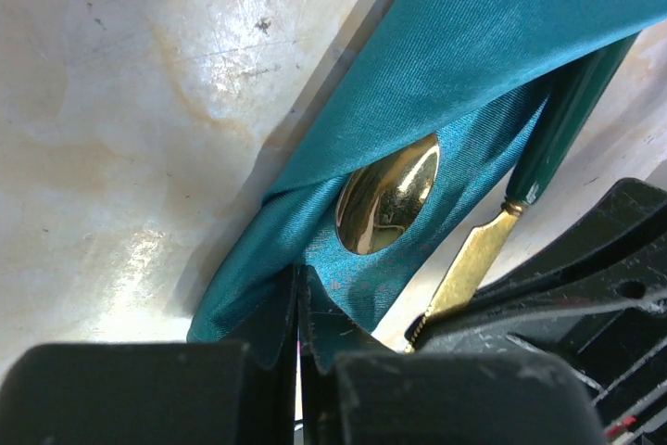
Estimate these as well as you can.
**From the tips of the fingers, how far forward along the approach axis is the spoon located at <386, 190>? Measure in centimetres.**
0.8 centimetres

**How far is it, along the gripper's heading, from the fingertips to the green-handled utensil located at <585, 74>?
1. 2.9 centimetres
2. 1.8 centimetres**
1.

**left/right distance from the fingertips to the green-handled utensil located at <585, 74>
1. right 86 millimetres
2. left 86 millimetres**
1.

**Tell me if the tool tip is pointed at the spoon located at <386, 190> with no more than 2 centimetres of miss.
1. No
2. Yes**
1.

